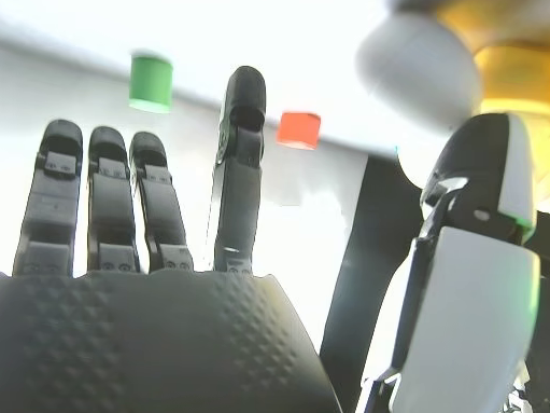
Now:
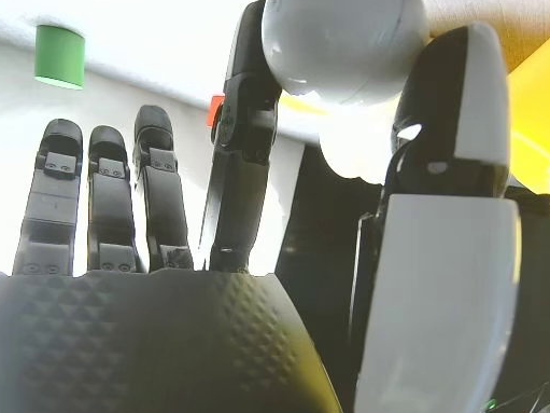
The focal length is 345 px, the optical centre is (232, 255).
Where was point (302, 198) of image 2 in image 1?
[366, 212]
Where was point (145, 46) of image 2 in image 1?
[227, 72]
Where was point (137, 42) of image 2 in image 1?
[220, 68]
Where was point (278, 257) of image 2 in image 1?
[339, 271]
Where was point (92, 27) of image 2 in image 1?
[179, 57]
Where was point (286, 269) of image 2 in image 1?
[345, 283]
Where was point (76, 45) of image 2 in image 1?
[165, 73]
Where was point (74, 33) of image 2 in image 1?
[164, 63]
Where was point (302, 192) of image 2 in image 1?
[366, 205]
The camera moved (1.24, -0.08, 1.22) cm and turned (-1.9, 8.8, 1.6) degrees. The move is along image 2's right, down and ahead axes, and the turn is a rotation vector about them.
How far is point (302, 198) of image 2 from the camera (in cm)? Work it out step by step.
Same point in image 1: (366, 212)
Lens distortion: small
Corrected for the turn = (366, 212) rotated by (1.9, -8.8, -1.6) degrees = (307, 200)
Shift in x = 307 - 302 = 5 px, too small to triangulate
Estimated depth ~ 62.0 cm
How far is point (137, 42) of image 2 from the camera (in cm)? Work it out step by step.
Same point in image 1: (220, 68)
Lens distortion: too large to triangulate
Estimated depth ~ 20.6 cm
